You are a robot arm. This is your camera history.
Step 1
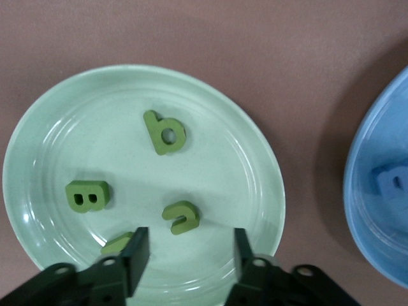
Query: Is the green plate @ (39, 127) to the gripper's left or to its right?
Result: left
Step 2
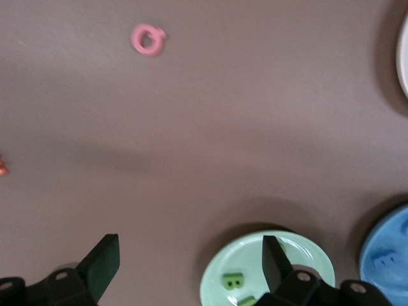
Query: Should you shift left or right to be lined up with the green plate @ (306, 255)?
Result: right
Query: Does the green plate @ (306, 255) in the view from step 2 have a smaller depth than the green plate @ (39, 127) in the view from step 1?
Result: no
